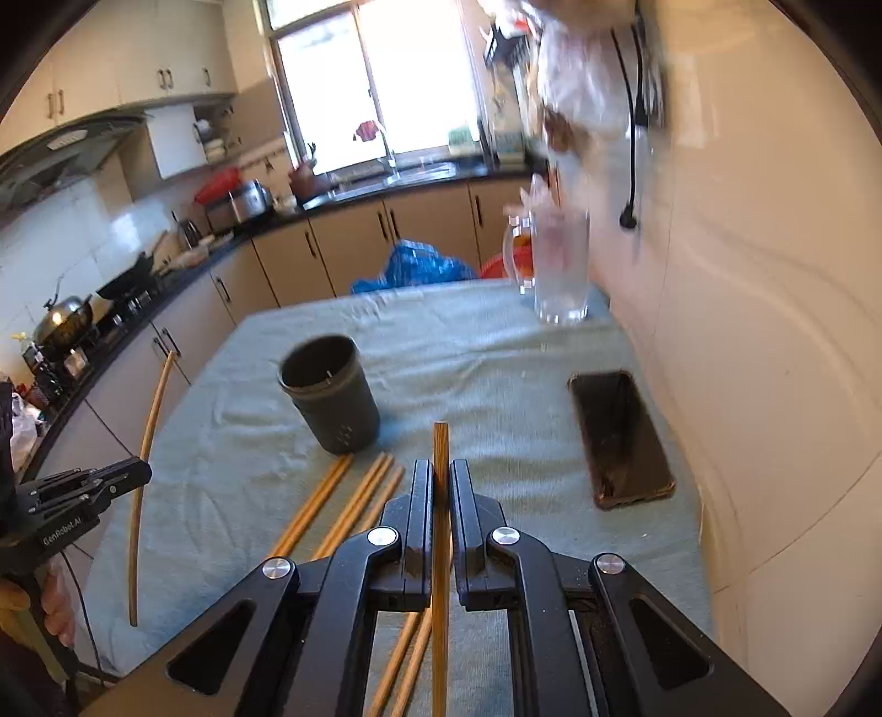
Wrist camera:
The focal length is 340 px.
Suppose two copies of the dark phone slid sideways at the same speed in opposite directions. Which way, left or right, is the one that exits the photo first going?

right

If the grey metal cup should be pushed toward the dark phone, do the fingers go on its left or right side in the camera image?

left

